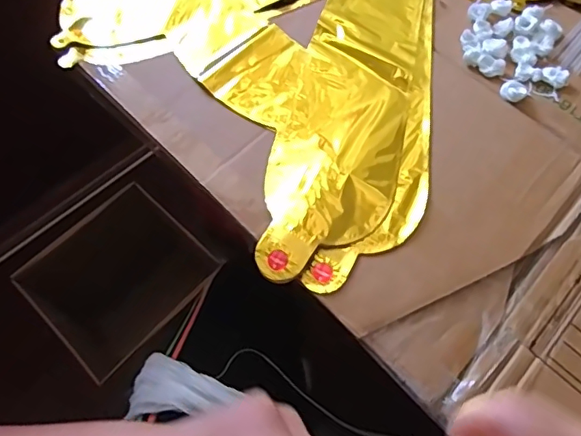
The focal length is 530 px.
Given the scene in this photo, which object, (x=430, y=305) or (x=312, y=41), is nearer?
(x=430, y=305)

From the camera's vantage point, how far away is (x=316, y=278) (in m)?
0.405

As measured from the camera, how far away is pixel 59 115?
1195 mm

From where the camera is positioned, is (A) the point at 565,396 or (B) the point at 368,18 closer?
(A) the point at 565,396

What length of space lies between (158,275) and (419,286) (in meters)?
0.784

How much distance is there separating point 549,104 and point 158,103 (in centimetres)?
35.6

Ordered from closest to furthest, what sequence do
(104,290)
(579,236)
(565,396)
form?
(565,396) < (579,236) < (104,290)

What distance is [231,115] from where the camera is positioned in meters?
0.467

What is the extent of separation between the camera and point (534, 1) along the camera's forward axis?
509 mm

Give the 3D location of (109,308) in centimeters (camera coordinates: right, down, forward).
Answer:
(-34.4, 16.8, 105.5)

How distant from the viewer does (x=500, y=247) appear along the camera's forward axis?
1.331 feet

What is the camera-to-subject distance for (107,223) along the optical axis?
0.972 m

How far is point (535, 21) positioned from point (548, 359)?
1.043 ft

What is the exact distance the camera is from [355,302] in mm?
400

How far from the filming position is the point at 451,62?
48.1cm

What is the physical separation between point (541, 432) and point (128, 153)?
4.218ft

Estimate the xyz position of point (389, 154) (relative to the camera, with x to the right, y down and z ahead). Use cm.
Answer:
(8.4, -5.5, 44.0)

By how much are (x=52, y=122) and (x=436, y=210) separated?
103.4 cm

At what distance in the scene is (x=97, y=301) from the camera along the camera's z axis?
1038mm

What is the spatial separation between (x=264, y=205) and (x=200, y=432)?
0.728 ft

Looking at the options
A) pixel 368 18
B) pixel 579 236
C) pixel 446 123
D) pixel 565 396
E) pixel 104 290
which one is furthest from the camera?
pixel 104 290

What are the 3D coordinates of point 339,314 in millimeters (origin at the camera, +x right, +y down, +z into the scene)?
(37, 70, 397)

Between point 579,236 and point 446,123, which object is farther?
point 446,123
